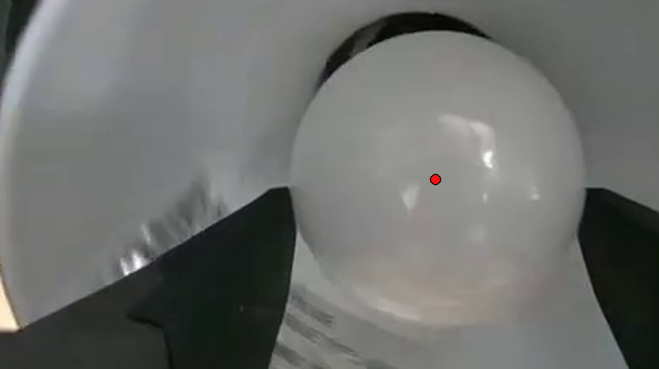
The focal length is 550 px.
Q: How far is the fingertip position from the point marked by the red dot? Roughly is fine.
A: Approximately 18 millimetres.
